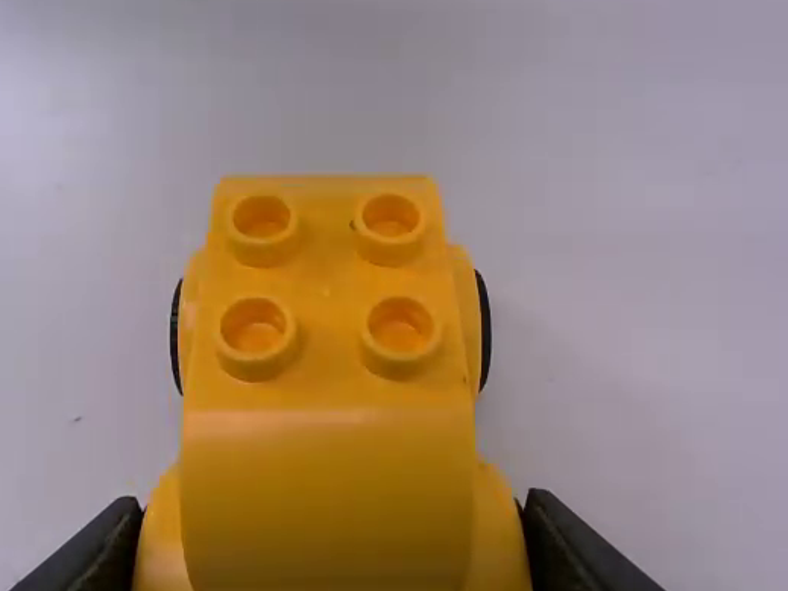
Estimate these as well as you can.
<question>Estimate the camera's range to the orange-yellow studded block at (x=331, y=319). [centimeters] Format: JSON</question>
<answer>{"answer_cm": 7.9}</answer>
<question>In the wrist camera image, what side-to-side and up-down translation aligns the tool tip with the orange-yellow studded block at (x=331, y=319) (centimeters)? Format: JSON Use signs: + is right and up.</question>
<answer>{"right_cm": -0.1, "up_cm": 3.7}</answer>
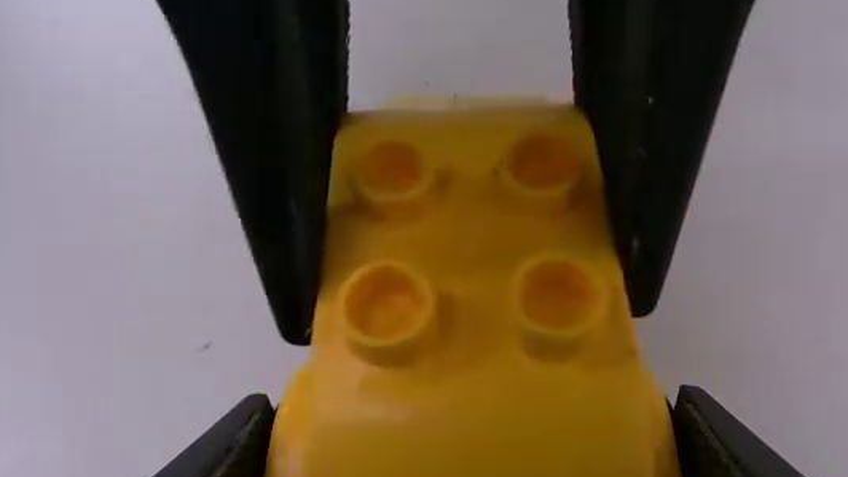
<question>Estimate the camera's range to the orange-yellow studded block. [centimeters] Format: JSON</question>
<answer>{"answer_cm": 6.5}</answer>
<question>In the wrist camera image, what side-to-side and up-down translation aligns the tool tip with the orange-yellow studded block (centimeters)? Format: JSON Count right and up as positive.</question>
<answer>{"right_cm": -0.1, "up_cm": 2.3}</answer>
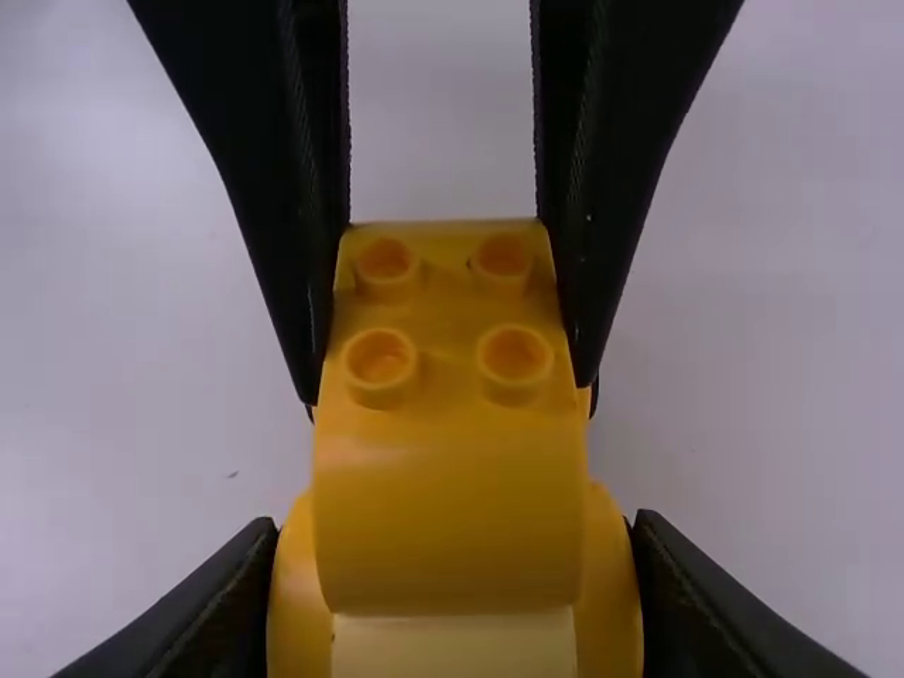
<question>Estimate the camera's range to the orange-yellow studded block. [centimeters] Format: JSON</question>
<answer>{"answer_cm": 7.0}</answer>
<question>In the wrist camera image, what side-to-side and up-down translation aligns the tool tip with the orange-yellow studded block (centimeters)? Format: JSON Use signs: + is right and up.</question>
<answer>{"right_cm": -0.1, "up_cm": 2.9}</answer>
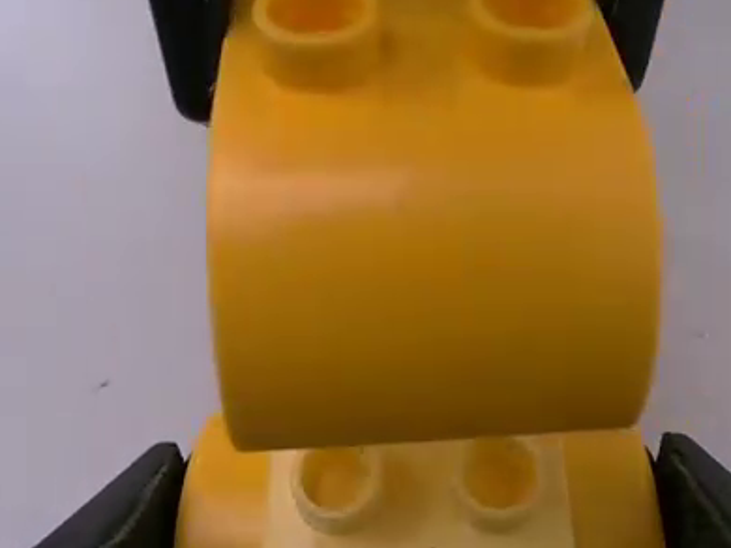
<question>Estimate the camera's range to the orange-yellow studded block at (x=435, y=248). [centimeters] Format: JSON</question>
<answer>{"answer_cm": 5.3}</answer>
<question>In the wrist camera image, what side-to-side and up-down translation aligns the tool tip with the orange-yellow studded block at (x=435, y=248) (centimeters)? Format: JSON Use signs: + is right and up.</question>
<answer>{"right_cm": 0.1, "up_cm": 4.7}</answer>
